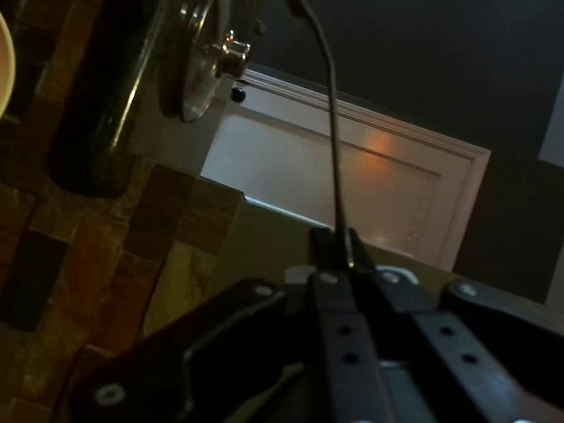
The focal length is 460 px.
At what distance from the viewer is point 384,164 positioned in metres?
2.187

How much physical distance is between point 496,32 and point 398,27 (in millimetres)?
527

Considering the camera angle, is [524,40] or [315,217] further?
[524,40]

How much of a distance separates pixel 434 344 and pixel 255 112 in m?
2.119

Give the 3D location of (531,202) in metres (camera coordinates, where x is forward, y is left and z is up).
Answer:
(2.284, -1.167, 0.045)

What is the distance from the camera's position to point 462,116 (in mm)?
2347

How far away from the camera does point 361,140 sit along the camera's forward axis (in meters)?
2.177

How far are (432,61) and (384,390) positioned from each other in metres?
2.584

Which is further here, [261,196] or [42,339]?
[261,196]

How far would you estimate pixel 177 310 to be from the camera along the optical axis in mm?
463

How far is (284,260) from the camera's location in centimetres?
48.3

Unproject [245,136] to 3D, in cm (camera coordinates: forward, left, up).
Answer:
(215.1, 17.4, 35.1)

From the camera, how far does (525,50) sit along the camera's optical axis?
2.531 metres

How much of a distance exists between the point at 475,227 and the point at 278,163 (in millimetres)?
971

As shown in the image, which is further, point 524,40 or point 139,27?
point 524,40

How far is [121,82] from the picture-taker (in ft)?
1.360

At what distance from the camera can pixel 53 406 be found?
1.461 ft

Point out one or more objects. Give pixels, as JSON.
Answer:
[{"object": "spoon", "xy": [334, 132]}]
